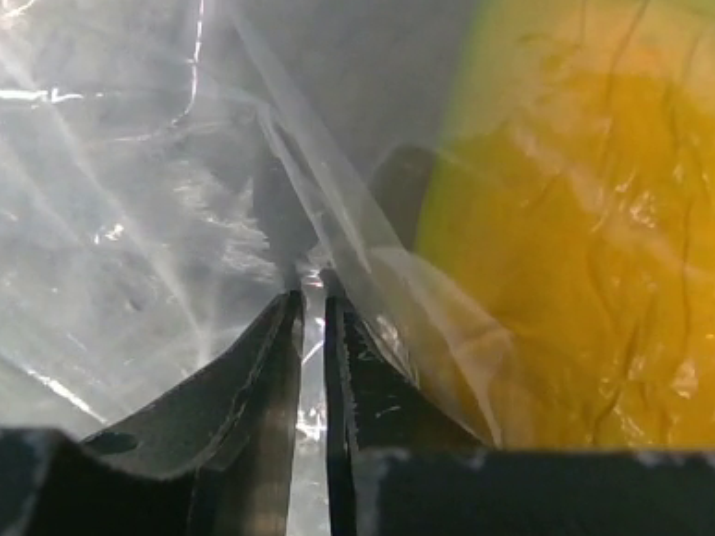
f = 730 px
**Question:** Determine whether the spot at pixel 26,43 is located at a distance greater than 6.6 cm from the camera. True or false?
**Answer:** True

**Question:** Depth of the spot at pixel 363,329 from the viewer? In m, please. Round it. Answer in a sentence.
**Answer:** The estimated depth of the spot at pixel 363,329 from the camera is 0.12 m.

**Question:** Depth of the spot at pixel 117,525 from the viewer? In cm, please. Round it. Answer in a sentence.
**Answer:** In camera coordinates, the spot at pixel 117,525 has a depth of 5 cm.

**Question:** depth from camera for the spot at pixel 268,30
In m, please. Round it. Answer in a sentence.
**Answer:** The estimated depth of the spot at pixel 268,30 from the camera is 0.12 m.

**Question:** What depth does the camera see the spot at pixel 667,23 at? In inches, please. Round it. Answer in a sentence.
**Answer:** Relative to the camera, the spot at pixel 667,23 sits at a depth of 4 in.

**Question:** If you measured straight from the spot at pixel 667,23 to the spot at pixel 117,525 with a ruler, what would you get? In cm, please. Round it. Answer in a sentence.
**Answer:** As the crow flies, the spot at pixel 667,23 to the spot at pixel 117,525 is 10 cm.

